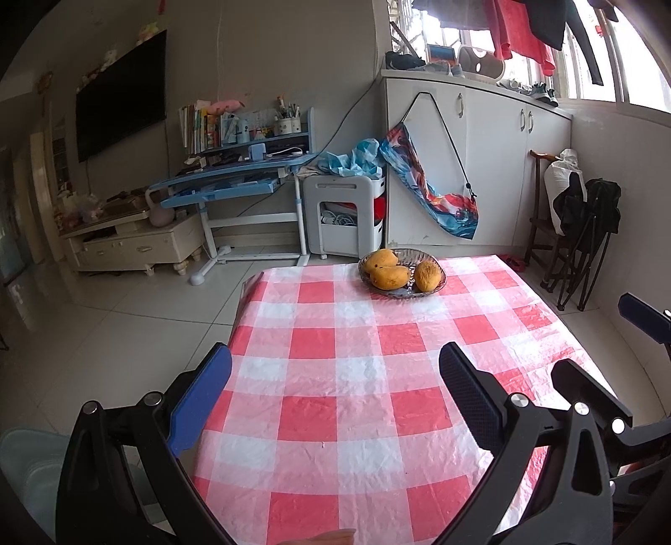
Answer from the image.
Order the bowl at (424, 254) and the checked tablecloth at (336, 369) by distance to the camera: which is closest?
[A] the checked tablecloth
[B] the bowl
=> A
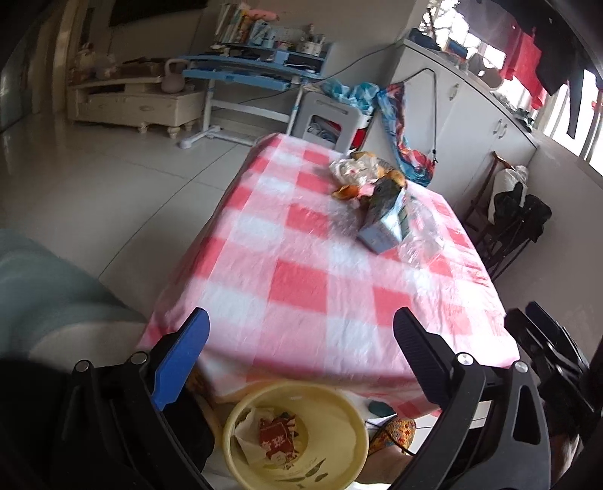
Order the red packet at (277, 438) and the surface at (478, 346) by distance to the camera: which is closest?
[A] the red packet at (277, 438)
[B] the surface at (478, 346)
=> B
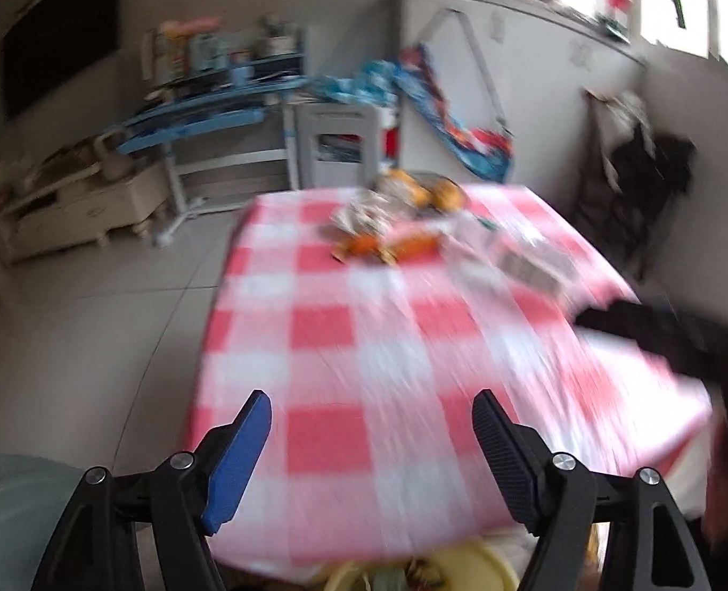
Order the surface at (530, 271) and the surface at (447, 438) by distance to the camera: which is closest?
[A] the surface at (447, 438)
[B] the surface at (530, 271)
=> A
